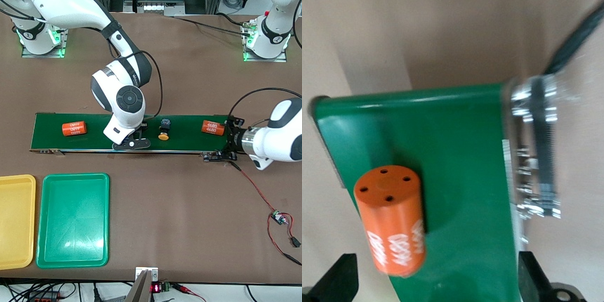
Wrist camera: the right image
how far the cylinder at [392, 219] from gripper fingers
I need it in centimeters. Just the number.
4.1
